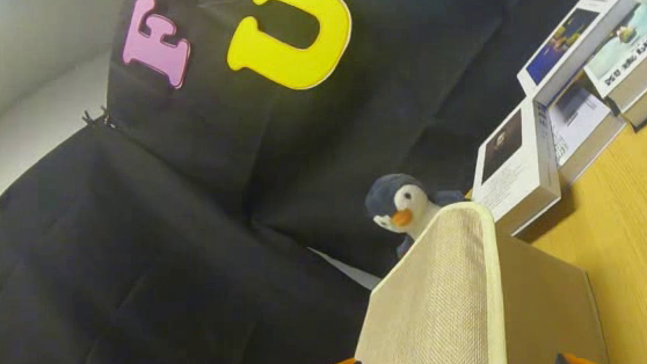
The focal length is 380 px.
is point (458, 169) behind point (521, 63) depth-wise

Yes

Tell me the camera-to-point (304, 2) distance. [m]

About 0.815 m

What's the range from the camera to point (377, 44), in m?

About 0.814 m

